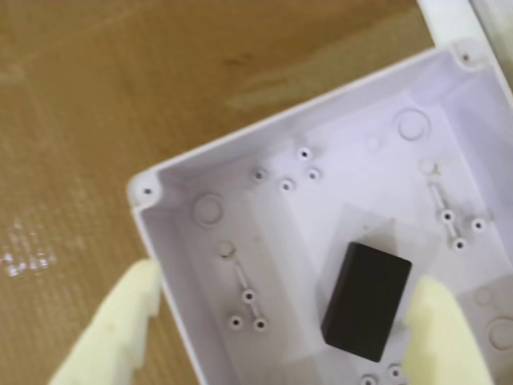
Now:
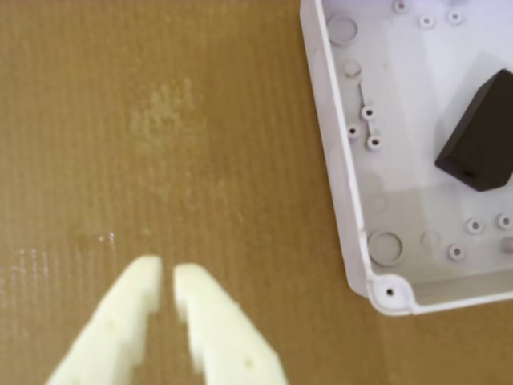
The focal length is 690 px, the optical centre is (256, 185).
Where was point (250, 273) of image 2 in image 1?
out of view
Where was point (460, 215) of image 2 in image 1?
[354, 372]
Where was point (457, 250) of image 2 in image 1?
out of view
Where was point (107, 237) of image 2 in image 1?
out of view
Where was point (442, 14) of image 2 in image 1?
[301, 173]
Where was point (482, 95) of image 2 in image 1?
[348, 270]
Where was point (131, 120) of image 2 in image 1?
[34, 338]
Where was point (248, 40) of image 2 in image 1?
[123, 235]
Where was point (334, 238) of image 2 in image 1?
out of view
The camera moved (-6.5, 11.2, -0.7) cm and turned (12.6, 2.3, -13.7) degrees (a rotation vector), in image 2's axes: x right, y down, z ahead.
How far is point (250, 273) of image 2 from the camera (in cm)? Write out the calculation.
Match in image 1: out of view, so can't triangulate
Depth by eye: about 23.2 cm
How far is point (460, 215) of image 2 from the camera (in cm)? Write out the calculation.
Match in image 1: (354, 372)
Lens distortion: small
With the camera's turn undone = (354, 372) rotated by (-12.6, -2.3, 13.7) degrees = (263, 563)
Disparity in y = 563 - 215 = 348 px
Pixels from centre = 563 - 185 = 378 px
Depth = (focal length * move down - pixels from centre * move ahead) / disparity = (690 * 11.2 - 378 * (-0.7)) / 348 = (7728 - (-264.6)) / 348 = 7992.6 / 348 = 23.0 cm
